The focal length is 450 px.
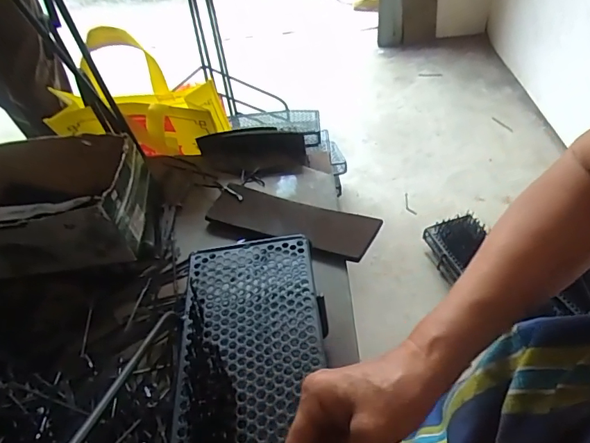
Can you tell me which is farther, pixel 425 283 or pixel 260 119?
pixel 260 119

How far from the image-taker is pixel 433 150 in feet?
5.140

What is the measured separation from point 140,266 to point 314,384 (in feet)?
1.343

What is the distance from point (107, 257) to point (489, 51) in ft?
6.839

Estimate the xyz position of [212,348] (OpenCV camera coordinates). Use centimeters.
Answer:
(-8.2, 12.7, 44.9)

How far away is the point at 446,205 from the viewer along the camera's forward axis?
1407 millimetres

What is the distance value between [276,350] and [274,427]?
72mm

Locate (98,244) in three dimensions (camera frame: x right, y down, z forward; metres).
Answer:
(-0.266, 0.032, 0.607)

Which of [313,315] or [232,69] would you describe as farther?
[232,69]

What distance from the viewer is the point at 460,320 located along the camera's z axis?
322mm

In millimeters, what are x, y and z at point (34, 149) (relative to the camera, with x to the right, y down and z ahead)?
(-406, -112, 699)

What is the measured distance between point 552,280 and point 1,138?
90.42 inches

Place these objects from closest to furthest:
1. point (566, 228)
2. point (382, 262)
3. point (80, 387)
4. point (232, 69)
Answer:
point (566, 228) < point (80, 387) < point (382, 262) < point (232, 69)

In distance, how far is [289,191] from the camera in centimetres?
73.0

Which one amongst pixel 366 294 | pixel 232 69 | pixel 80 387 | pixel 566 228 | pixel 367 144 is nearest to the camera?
pixel 566 228

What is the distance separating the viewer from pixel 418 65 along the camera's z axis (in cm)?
204.0

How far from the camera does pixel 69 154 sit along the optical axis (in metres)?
0.698

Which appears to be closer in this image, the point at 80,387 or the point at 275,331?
the point at 275,331

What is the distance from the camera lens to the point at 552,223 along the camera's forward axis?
0.337m

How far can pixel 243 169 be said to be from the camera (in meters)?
0.774

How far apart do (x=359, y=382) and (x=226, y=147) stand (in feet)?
1.844

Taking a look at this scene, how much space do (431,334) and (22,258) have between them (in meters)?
0.552

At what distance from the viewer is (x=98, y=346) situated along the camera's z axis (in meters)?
0.553
